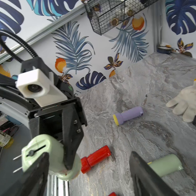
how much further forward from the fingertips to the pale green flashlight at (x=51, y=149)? 2.1 cm
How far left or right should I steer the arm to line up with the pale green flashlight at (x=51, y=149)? 4.3 cm to the left
